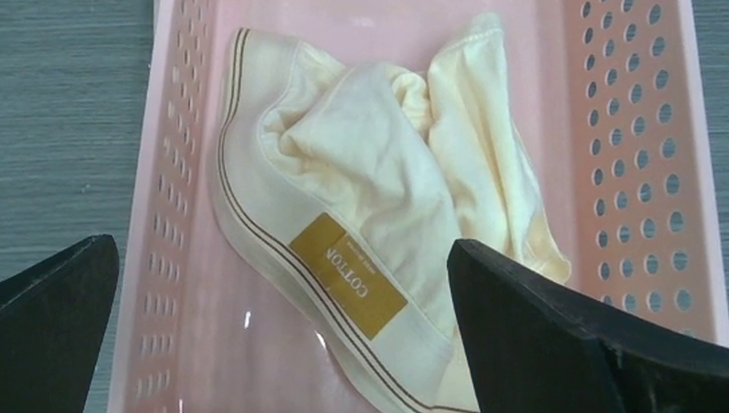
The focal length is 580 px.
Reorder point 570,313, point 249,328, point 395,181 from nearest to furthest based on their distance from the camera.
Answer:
point 570,313
point 395,181
point 249,328

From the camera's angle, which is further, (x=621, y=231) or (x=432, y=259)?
(x=621, y=231)

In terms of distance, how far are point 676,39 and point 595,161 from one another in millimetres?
67

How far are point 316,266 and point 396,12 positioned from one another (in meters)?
0.150

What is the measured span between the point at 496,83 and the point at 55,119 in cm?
21.4

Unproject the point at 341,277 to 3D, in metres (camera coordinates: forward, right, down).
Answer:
(0.249, -0.010, 0.030)

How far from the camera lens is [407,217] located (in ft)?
0.778

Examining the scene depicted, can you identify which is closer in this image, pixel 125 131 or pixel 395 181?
pixel 395 181

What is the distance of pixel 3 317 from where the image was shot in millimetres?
87

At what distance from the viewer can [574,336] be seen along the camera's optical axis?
9.1 centimetres

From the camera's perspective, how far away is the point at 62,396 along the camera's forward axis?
111 millimetres

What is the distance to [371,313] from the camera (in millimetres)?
242

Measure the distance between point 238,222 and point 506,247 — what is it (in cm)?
11.3

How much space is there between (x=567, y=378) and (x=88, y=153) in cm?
25.4

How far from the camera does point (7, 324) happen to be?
88 mm

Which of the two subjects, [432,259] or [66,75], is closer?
[432,259]

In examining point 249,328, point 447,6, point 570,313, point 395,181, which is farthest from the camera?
point 447,6

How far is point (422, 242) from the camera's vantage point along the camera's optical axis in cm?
23.7

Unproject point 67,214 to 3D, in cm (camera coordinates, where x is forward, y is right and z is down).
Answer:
(26.8, -14.5, 0.4)

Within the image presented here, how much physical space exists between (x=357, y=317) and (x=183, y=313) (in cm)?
8.3

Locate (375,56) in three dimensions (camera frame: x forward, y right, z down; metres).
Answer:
(0.308, 0.005, -0.080)

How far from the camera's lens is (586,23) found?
0.308 metres

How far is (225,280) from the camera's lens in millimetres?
272
